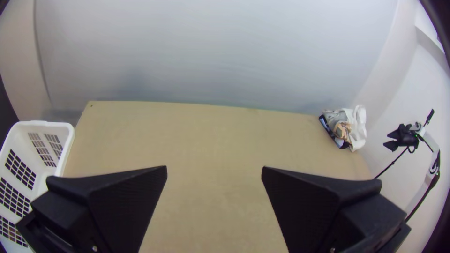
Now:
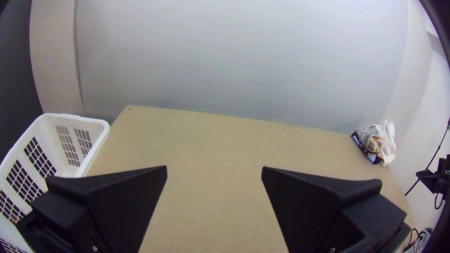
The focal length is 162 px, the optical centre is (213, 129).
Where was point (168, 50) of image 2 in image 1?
[125, 39]
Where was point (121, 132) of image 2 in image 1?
[87, 132]
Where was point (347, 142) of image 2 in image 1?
[314, 125]
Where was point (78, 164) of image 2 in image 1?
[54, 165]
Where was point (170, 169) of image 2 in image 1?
[131, 169]
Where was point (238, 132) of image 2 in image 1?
[196, 122]
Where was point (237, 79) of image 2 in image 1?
[197, 64]
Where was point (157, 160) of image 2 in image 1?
[118, 160]
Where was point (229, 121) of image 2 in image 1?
[188, 109]
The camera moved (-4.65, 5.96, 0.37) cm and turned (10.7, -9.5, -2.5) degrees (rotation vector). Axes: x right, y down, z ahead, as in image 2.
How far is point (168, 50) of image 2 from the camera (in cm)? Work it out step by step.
In image 1: (125, 39)
Lens distortion: too large to triangulate
Estimated depth: about 52.9 cm
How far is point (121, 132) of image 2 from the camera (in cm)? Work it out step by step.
In image 1: (87, 132)
Lens distortion: too large to triangulate
Estimated depth: about 39.6 cm
